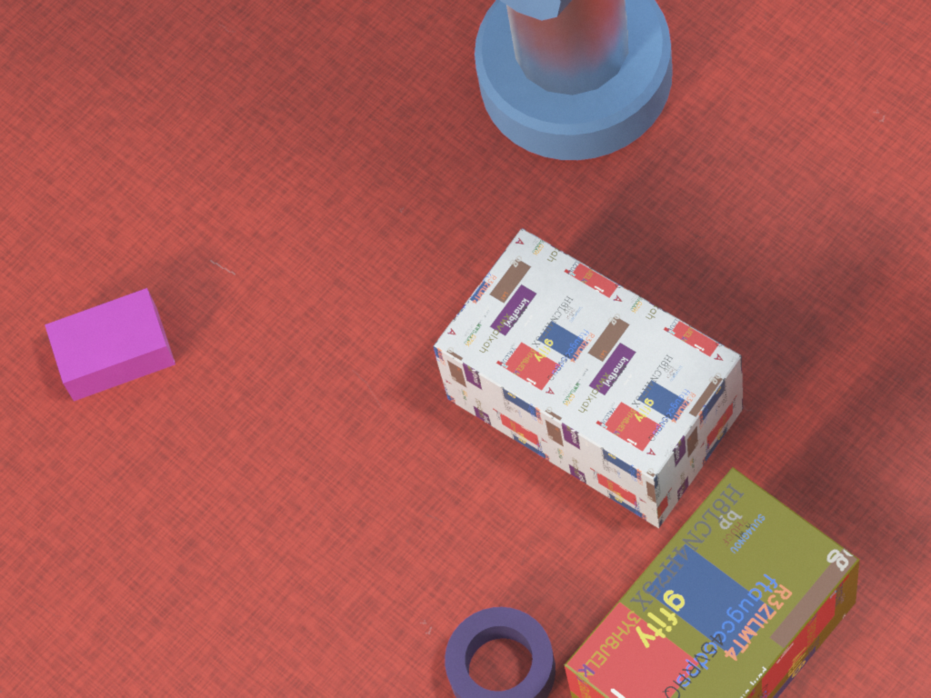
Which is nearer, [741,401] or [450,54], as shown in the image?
[741,401]

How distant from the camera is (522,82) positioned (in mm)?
1362

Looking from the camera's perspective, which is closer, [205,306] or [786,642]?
[786,642]

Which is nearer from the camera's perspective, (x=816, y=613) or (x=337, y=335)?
(x=816, y=613)

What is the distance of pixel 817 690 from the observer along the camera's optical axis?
1.252m

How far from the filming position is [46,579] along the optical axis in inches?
51.79

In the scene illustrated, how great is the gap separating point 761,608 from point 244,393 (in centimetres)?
29.8

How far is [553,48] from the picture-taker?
1317 mm

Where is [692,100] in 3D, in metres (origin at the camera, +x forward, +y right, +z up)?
(1.388, 0.118, 0.129)

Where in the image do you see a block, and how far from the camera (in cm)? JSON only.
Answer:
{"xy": [109, 344], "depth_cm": 133.9}

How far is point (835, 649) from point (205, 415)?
33.5 centimetres

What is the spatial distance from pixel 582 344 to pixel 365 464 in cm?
13.4

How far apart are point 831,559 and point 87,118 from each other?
47.6 cm

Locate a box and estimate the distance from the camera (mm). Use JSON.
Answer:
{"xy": [591, 376], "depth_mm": 1258}

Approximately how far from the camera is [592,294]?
1275 mm

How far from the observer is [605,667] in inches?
47.33

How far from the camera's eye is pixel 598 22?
4.276ft

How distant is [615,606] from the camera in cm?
121.3

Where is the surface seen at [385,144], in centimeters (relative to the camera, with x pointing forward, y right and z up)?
(139.6, -4.2, 10.7)
